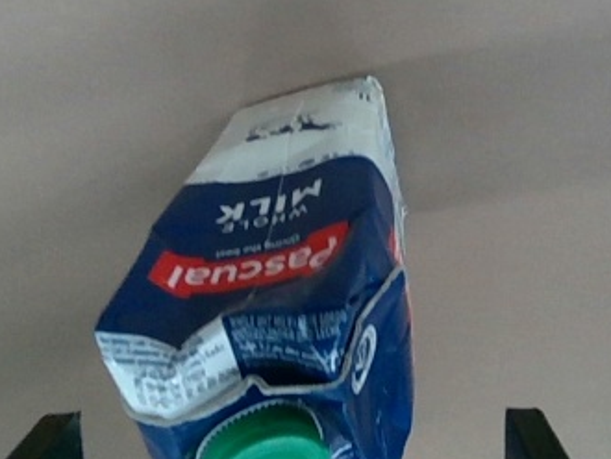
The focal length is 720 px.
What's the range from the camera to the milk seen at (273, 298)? ~17.4 centimeters
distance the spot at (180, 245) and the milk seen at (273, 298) ~5.3 centimeters
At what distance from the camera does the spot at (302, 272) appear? ~18.3 centimeters
